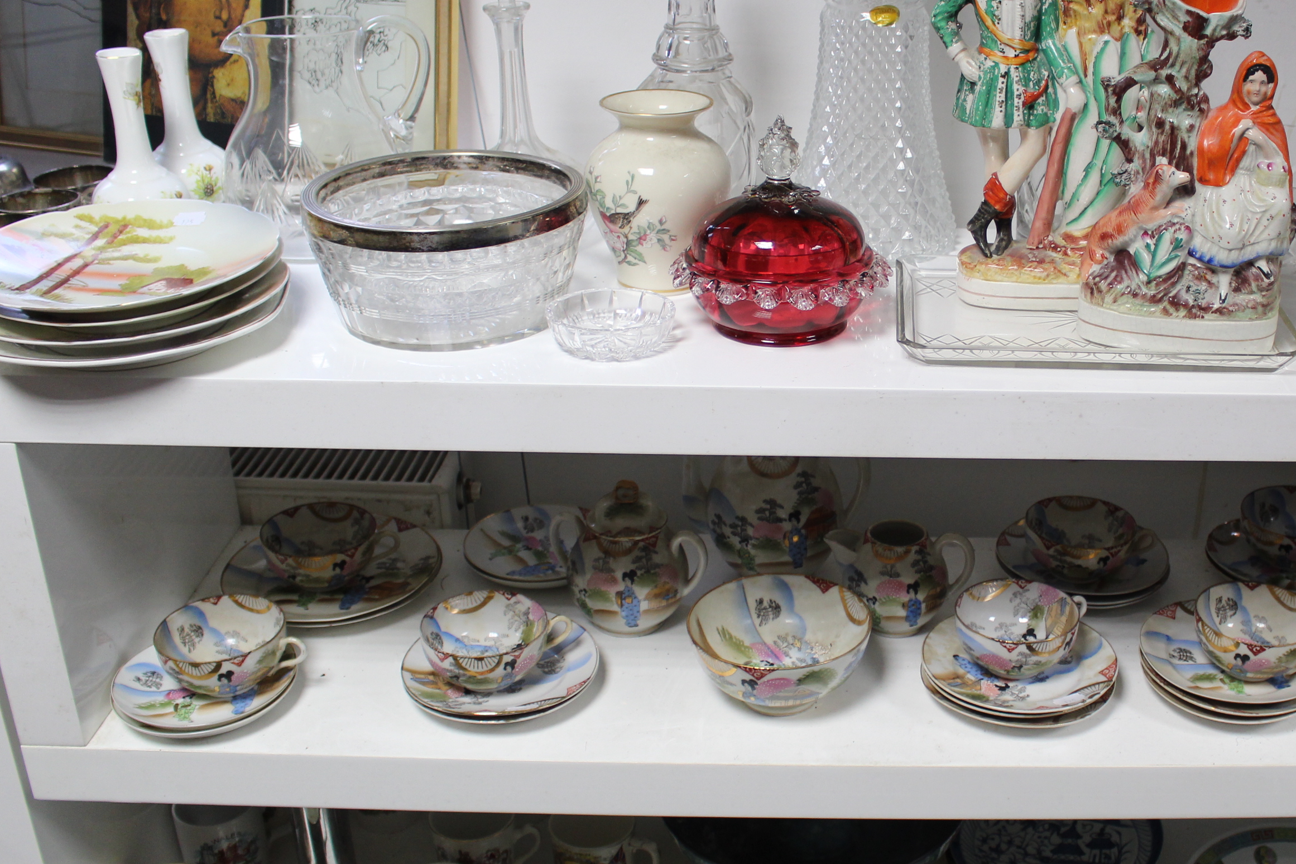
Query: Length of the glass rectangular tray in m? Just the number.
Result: 0.25
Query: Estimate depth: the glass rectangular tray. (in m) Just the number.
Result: 1.20
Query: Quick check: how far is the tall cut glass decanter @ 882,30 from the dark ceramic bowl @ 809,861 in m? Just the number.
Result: 0.65
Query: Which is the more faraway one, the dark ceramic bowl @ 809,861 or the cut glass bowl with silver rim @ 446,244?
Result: dark ceramic bowl
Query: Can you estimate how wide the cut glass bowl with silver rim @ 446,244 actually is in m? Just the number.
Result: 0.17
